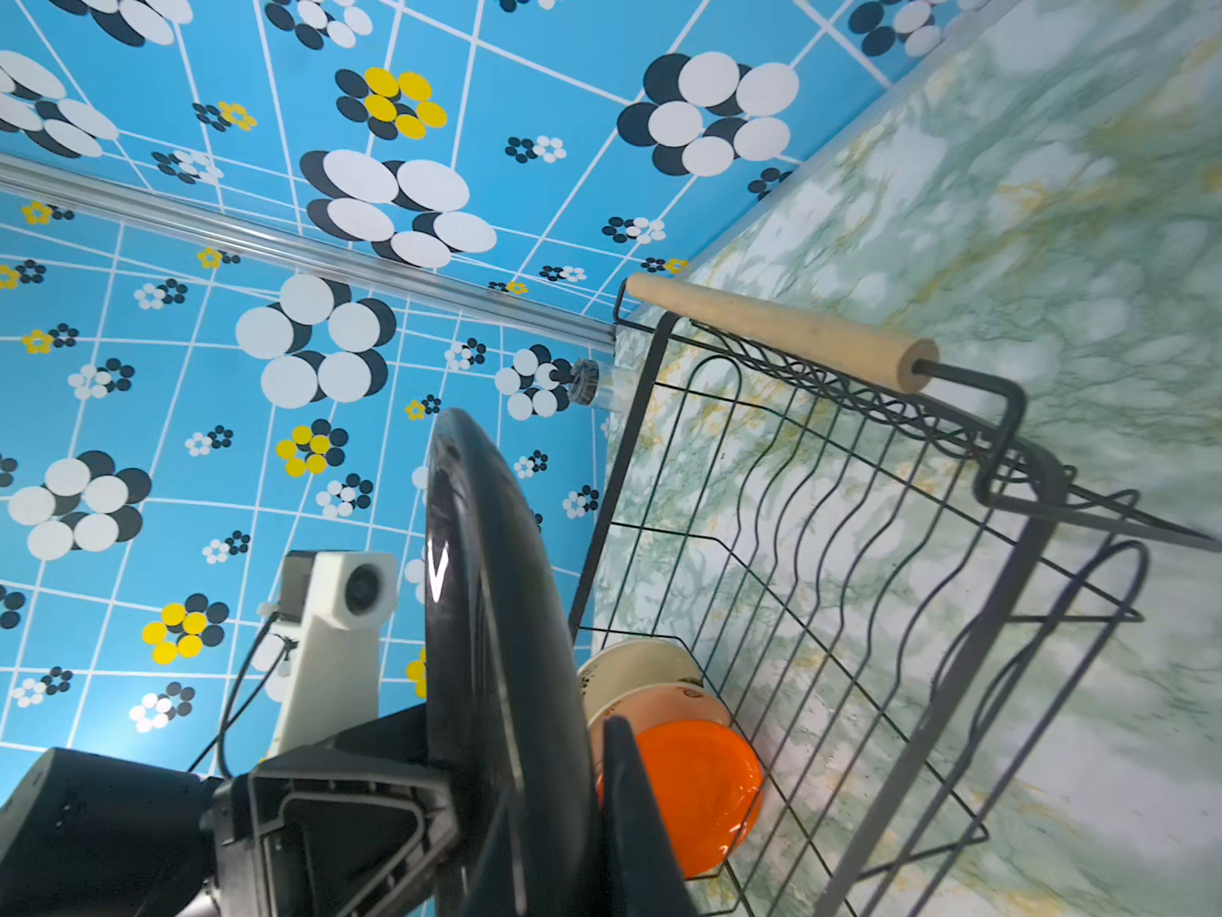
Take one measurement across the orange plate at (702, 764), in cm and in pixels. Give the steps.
Actual size ~ 12.2 cm
Edge pixels: (687, 721), (730, 850)
Size in pixels = sqrt((730 - 687)**2 + (850 - 721)**2) = 136 px
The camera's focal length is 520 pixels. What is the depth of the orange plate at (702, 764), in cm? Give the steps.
Distance = focal length * actual size / size in pixels = 520 * 12.2 / 136 = 46.6 cm
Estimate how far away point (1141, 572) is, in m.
0.254
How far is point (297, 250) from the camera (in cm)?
80.9
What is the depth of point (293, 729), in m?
0.224
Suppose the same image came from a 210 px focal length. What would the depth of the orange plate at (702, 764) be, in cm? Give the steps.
Distance = focal length * actual size / size in pixels = 210 * 12.2 / 136 = 18.8 cm
